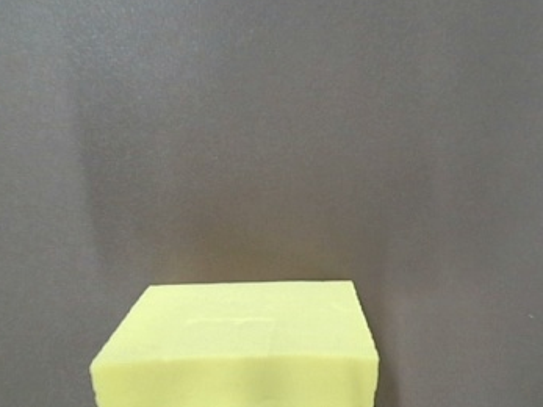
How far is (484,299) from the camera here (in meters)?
0.189

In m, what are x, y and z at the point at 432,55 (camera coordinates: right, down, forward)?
(0.048, -0.044, 0.179)

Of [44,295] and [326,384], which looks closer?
[326,384]

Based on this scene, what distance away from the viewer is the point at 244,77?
179 millimetres

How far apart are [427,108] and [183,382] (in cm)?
10.7

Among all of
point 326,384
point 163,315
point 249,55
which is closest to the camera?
point 326,384

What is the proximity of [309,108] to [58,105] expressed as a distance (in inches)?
2.91

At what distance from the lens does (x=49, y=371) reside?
19.0 cm

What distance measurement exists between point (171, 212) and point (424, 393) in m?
0.099

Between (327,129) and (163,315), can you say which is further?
(327,129)

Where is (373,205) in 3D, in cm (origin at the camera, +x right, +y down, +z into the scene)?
(3.1, 0.1, 18.5)

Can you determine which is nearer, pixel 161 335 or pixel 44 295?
pixel 161 335

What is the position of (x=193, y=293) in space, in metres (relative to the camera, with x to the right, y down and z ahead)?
(-0.022, 0.026, 0.172)

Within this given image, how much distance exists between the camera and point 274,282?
180 millimetres

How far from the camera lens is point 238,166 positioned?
0.183 m

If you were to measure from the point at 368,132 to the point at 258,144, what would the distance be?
0.033 m

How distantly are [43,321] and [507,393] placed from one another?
14.9 cm

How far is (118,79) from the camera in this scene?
0.587 ft

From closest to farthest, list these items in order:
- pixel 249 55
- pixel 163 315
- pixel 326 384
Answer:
pixel 326 384 < pixel 163 315 < pixel 249 55

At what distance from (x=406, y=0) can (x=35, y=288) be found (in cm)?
14.1

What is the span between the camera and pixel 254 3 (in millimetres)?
176

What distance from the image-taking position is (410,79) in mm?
180

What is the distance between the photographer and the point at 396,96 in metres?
0.180
